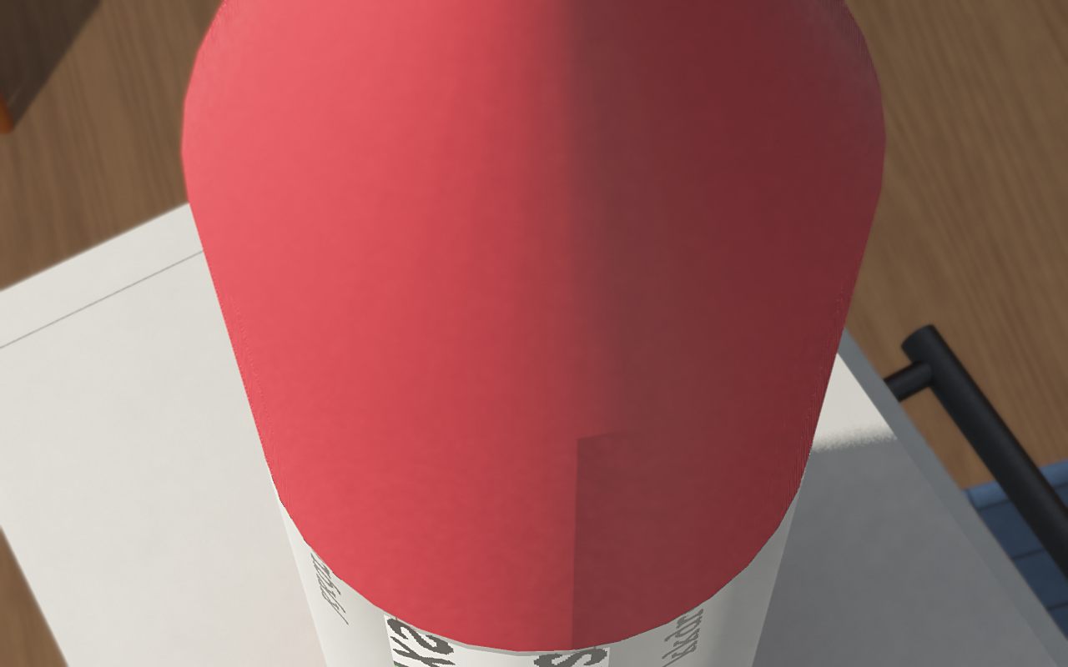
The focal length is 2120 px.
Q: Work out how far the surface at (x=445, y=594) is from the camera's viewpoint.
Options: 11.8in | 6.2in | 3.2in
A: 11.8in
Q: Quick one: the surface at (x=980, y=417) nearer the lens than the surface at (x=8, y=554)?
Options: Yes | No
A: Yes
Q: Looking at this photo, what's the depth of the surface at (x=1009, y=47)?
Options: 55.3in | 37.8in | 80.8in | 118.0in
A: 80.8in
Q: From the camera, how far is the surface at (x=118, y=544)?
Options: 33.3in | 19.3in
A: 19.3in
